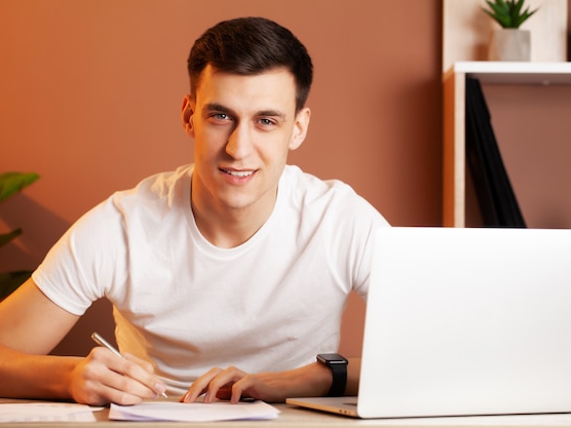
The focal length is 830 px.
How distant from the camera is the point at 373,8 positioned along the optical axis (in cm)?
300

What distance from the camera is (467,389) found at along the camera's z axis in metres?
1.19

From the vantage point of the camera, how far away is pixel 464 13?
116 inches

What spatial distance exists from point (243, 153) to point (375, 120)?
4.30ft

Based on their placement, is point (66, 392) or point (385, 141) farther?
point (385, 141)

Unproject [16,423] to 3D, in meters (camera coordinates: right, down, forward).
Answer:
(-0.35, 0.27, 1.09)

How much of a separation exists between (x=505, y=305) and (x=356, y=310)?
6.01 feet

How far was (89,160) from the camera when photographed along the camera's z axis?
119 inches

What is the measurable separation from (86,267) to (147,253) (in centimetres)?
14

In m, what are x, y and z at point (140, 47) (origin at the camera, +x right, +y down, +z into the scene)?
(-0.53, -0.61, 3.01)

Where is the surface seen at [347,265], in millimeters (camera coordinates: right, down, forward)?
(146, 120, 1941)

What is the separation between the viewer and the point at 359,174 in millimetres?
2993

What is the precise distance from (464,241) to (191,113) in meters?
0.97

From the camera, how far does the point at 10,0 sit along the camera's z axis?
3036mm

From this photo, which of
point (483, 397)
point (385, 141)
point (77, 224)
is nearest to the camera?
point (483, 397)

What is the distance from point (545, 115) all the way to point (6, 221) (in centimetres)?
200

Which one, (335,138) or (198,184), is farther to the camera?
(335,138)

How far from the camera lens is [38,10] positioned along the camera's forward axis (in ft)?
9.93

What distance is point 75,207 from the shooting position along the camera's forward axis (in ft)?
9.88

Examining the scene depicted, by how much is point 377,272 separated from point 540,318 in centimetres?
26

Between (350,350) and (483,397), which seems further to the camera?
(350,350)

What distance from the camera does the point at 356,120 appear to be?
2.99 meters

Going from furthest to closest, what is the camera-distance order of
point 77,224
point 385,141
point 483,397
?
point 385,141 → point 77,224 → point 483,397
